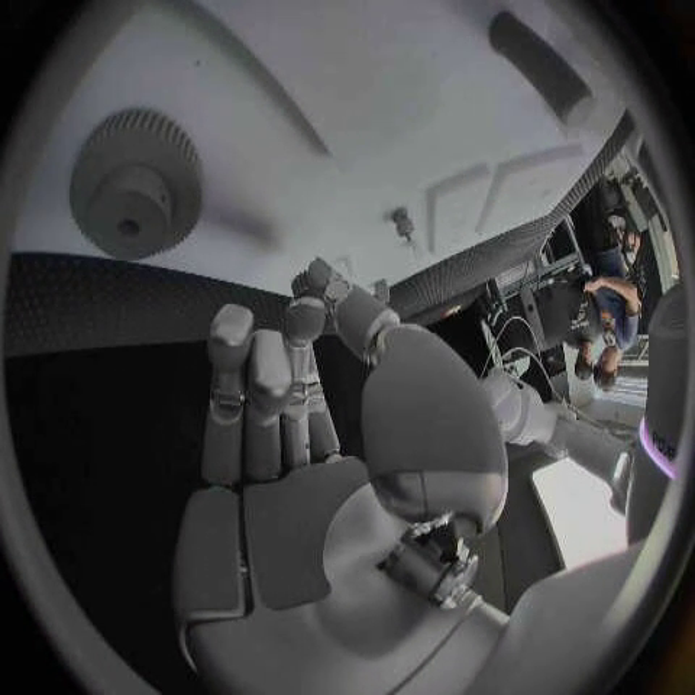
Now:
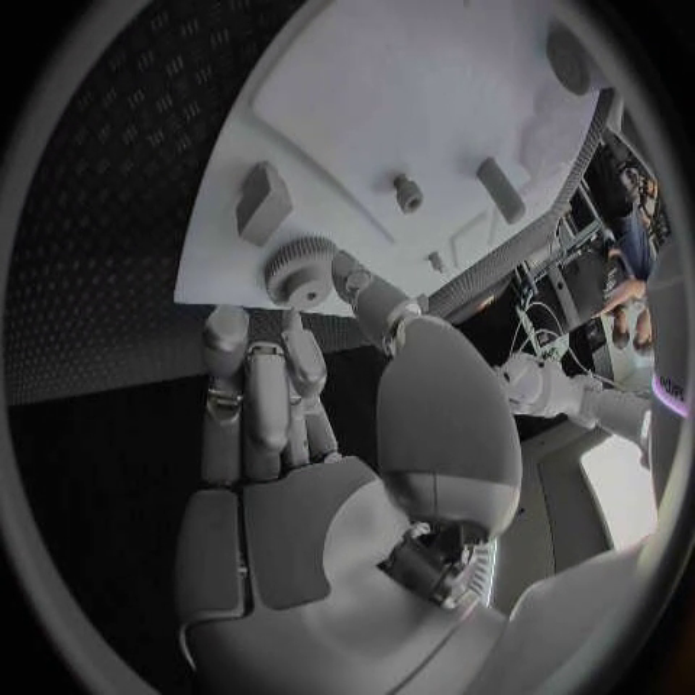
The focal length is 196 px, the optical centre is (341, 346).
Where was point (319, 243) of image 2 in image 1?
[146, 124]
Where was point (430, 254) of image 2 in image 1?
[396, 209]
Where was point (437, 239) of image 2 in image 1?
[406, 182]
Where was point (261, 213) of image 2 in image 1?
moved
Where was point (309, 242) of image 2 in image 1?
[128, 123]
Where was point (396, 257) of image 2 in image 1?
[331, 192]
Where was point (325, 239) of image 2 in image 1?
[163, 119]
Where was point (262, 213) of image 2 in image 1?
moved
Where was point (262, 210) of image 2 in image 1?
moved
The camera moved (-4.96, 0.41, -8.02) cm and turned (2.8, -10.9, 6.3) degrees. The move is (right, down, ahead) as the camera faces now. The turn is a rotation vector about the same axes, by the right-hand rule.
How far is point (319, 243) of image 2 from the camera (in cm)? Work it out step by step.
Match in image 1: (146, 124)
Lens distortion: too large to triangulate
Estimated depth ≈ 12.2 cm
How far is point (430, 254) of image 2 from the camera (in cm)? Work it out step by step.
Match in image 1: (396, 209)
Lens distortion: too large to triangulate
Estimated depth ≈ 20.9 cm
